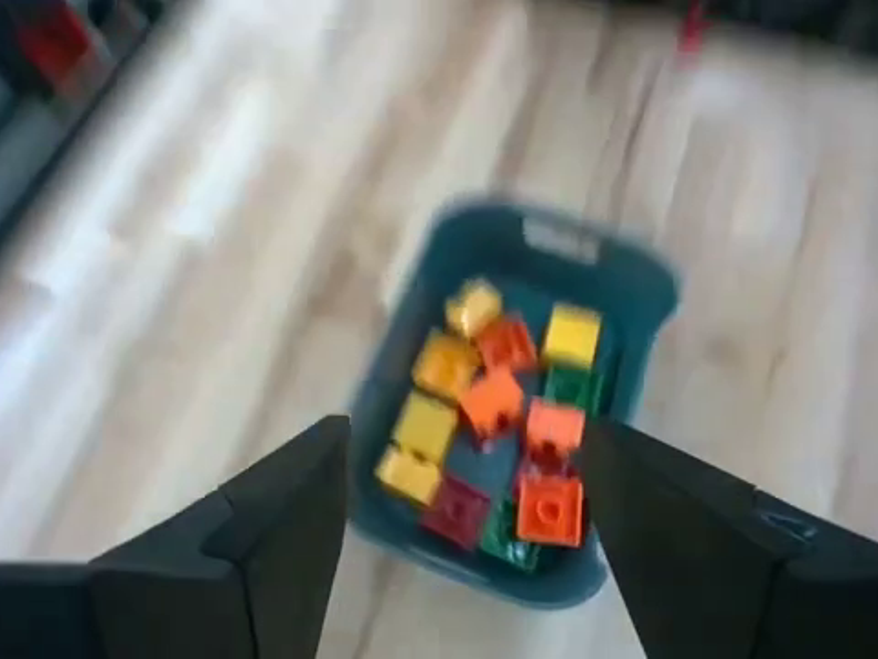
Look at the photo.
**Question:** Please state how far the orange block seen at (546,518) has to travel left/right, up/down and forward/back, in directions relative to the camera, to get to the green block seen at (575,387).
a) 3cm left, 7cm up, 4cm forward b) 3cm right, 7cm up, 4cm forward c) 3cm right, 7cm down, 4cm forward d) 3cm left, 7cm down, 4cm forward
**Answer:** b)

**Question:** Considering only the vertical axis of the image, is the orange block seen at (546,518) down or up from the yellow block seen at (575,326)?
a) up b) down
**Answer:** b)

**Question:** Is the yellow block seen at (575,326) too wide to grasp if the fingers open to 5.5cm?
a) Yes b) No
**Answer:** b)

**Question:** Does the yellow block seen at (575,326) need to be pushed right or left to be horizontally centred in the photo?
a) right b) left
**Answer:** b)

